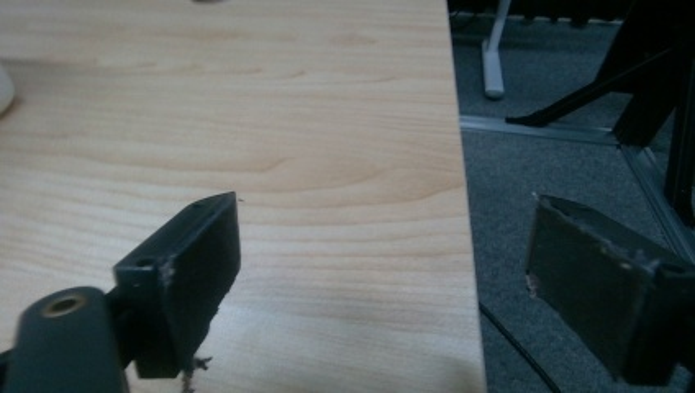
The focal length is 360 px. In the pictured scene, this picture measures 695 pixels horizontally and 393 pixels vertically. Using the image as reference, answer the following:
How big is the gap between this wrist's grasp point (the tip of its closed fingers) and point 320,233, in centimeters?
5.1

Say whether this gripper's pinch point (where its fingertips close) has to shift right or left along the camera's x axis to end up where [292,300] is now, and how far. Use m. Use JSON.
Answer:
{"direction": "left", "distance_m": 0.030}

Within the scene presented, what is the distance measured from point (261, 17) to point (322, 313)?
1.026ft

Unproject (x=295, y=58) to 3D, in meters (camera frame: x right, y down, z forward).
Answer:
(-0.040, -0.108, 0.279)

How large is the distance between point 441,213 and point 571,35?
2105 mm

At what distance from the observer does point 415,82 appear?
249 millimetres

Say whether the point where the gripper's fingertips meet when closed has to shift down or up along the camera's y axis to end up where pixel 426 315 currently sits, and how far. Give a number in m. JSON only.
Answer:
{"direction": "down", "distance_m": 0.037}

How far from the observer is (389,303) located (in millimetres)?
135

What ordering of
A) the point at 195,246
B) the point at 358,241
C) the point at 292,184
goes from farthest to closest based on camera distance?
the point at 292,184, the point at 358,241, the point at 195,246

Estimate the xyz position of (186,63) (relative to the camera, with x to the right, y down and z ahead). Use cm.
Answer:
(-12.5, -10.4, 27.6)

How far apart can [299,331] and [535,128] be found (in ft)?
4.354

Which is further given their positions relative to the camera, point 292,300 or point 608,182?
point 608,182

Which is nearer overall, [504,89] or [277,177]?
[277,177]

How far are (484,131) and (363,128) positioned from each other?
1.132 meters

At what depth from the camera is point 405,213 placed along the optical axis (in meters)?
0.165

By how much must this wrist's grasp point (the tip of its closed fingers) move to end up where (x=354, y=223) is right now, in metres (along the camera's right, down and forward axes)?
(-0.005, 0.006, 0.049)

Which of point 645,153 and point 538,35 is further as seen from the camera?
point 538,35

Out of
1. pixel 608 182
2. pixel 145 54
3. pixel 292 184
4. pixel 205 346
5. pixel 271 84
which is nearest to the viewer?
pixel 205 346

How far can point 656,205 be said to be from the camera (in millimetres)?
965

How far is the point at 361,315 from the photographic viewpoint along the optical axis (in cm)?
13.2

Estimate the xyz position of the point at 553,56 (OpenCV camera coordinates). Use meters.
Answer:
(0.935, -0.634, 1.603)

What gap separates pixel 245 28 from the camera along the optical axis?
0.324 metres

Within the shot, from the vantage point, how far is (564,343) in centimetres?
73.6

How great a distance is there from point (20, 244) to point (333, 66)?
211 millimetres

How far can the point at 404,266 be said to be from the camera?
146mm

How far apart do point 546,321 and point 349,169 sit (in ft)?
2.550

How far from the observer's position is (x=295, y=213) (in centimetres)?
16.6
